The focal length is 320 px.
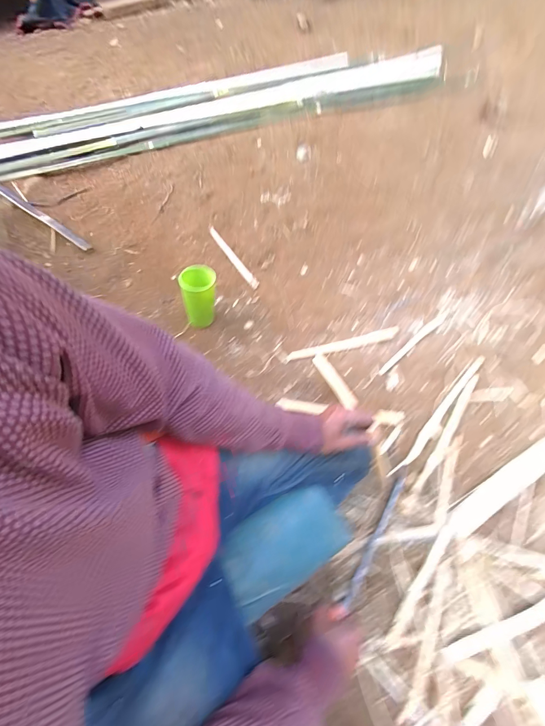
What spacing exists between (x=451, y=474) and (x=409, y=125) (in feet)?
3.656

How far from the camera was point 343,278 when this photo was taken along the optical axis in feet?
2.697

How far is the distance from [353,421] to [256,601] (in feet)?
1.027

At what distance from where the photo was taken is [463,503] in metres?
0.589

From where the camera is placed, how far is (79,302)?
23.9 centimetres

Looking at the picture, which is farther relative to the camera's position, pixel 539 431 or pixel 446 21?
pixel 446 21

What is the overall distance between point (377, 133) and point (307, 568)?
1234 millimetres

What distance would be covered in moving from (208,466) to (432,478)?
1.417ft

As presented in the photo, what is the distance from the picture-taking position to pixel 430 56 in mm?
1205

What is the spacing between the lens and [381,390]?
2.315 feet

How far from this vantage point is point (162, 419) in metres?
0.369

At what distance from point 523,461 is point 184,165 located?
3.788ft

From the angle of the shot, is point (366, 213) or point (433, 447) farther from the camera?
point (366, 213)

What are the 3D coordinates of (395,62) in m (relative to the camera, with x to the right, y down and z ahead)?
(0.455, -1.109, 1.184)

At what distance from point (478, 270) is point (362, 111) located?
73.2 cm

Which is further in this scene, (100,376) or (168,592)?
(168,592)

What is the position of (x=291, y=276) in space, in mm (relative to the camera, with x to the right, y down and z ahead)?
(49, -227, 839)

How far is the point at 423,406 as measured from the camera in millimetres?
682

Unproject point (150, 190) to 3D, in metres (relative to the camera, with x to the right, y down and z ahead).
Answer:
(-0.368, -0.524, 0.972)

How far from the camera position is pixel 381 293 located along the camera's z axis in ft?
2.632

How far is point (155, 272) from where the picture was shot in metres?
0.871

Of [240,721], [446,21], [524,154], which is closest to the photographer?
[240,721]

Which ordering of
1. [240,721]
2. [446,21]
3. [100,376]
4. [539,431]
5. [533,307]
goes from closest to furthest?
[100,376]
[240,721]
[539,431]
[533,307]
[446,21]
